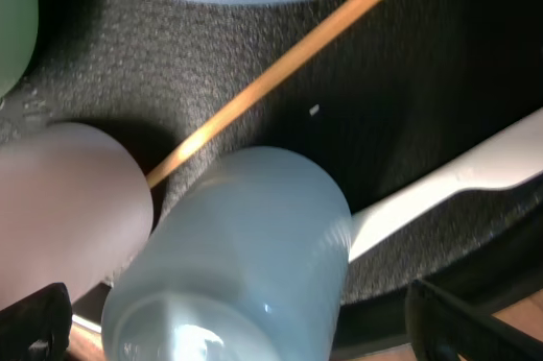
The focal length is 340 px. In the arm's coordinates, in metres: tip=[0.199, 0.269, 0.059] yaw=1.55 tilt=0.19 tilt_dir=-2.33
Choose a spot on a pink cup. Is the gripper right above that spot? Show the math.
Pink cup: pixel (20, 230)
Where the gripper would land: (234, 310)
Offset right in the image ≈ -0.066 m
Offset up in the image ≈ 0.019 m
Image right, in the arm's axes = (cos(yaw), sin(yaw)) = (cos(1.55), sin(1.55)) = (0.021, 1.000)
Image up, in the arm's axes = (-sin(yaw), cos(yaw)) = (-1.000, 0.021)
Move = offset right × image right + offset up × image up = -0.066 × (0.021, 1.000) + 0.019 × (-1.000, 0.021) = (-0.020, -0.066) m
Target = tip + move = (0.199, 0.269) + (-0.020, -0.066) = (0.179, 0.203) m
Distance to move = √((-0.020)² + (-0.066)²) = 0.069 m
Lined up (within 0.02 m)? 0.069 ≥ 0.02, so no
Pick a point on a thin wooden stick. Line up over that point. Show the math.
Thin wooden stick: pixel (259, 88)
Where the gripper would land: (234, 310)
Offset right in the image ≈ 0.001 m
Offset up in the image ≈ 0.059 m
Image right, in the arm's axes = (cos(yaw), sin(yaw)) = (cos(1.55), sin(1.55)) = (0.021, 1.000)
Image up, in the arm's axes = (-sin(yaw), cos(yaw)) = (-1.000, 0.021)
Move = offset right × image right + offset up × image up = 0.001 × (0.021, 1.000) + 0.059 × (-1.000, 0.021) = (-0.059, 0.002) m
Target = tip + move = (0.199, 0.269) + (-0.059, 0.002) = (0.140, 0.271) m
Distance to move = √((-0.059)² + 0.002²) = 0.059 m
Lined up to begin with (within 0.02 m)? 0.059 ≥ 0.02, so no
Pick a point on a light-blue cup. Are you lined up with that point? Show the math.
Light-blue cup: pixel (238, 262)
Where the gripper would land: (234, 310)
Offset right in the image ≈ 0.002 m
Offset up in the image ≈ 0.017 m
Image right, in the arm's axes = (cos(yaw), sin(yaw)) = (cos(1.55), sin(1.55)) = (0.021, 1.000)
Image up, in the arm's axes = (-sin(yaw), cos(yaw)) = (-1.000, 0.021)
Move = offset right × image right + offset up × image up = 0.002 × (0.021, 1.000) + 0.017 × (-1.000, 0.021) = (-0.017, 0.002) m
Target = tip + move = (0.199, 0.269) + (-0.017, 0.002) = (0.182, 0.271) m
Distance to move = √((-0.017)² + 0.002²) = 0.017 m
Lined up (within 0.02 m)? 0.017 < 0.02, so yes
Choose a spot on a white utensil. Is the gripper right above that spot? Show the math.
White utensil: pixel (468, 177)
Where the gripper would land: (234, 310)
Offset right in the image ≈ 0.085 m
Offset up in the image ≈ 0.026 m
Image right, in the arm's axes = (cos(yaw), sin(yaw)) = (cos(1.55), sin(1.55)) = (0.021, 1.000)
Image up, in the arm's axes = (-sin(yaw), cos(yaw)) = (-1.000, 0.021)
Move = offset right × image right + offset up × image up = 0.085 × (0.021, 1.000) + 0.026 × (-1.000, 0.021) = (-0.024, 0.086) m
Target = tip + move = (0.199, 0.269) + (-0.024, 0.086) = (0.175, 0.355) m
Distance to move = √((-0.024)² + 0.086²) = 0.089 m
Lined up (within 0.02 m)? 0.089 ≥ 0.02, so no
